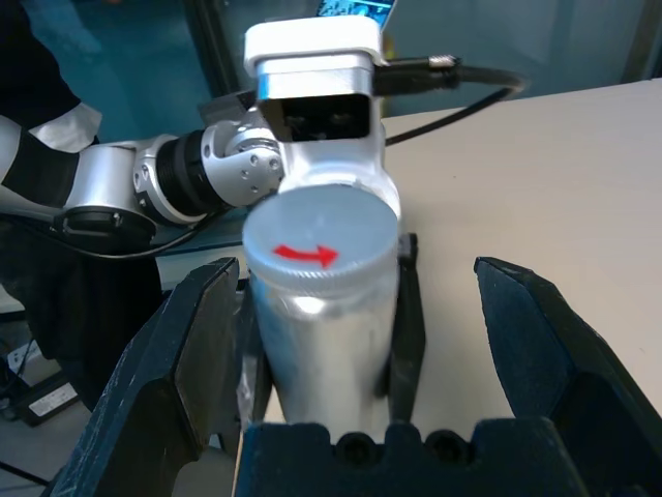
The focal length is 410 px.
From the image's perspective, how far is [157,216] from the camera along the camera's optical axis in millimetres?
294

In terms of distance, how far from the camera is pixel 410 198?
484mm

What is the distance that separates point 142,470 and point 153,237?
288mm

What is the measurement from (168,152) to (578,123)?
56.2 cm

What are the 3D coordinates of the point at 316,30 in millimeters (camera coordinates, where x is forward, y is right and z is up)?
(137, -3, 74)

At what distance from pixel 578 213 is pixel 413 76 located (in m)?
0.349

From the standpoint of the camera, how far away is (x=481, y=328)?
0.324m

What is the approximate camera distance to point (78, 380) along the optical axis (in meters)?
0.838

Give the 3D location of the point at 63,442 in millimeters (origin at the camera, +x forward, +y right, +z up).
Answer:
(1074, -692, -514)

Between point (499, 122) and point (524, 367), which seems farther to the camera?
point (499, 122)

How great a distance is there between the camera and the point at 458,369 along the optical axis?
298mm

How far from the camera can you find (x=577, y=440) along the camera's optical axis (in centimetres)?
7.9

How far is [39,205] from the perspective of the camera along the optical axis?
0.918ft

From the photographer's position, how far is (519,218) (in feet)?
1.390

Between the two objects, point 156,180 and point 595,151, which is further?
point 595,151

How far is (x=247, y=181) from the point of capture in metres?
0.256

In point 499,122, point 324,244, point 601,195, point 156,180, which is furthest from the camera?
point 499,122

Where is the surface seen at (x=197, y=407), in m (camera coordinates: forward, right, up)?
(0.085, -0.027, -0.033)

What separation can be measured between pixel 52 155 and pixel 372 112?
0.253 m

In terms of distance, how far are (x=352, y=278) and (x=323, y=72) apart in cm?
7.4

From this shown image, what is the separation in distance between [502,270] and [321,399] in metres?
0.074

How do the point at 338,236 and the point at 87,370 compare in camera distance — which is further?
the point at 87,370

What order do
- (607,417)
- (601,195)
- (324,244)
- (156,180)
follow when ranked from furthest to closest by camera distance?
(601,195), (156,180), (324,244), (607,417)
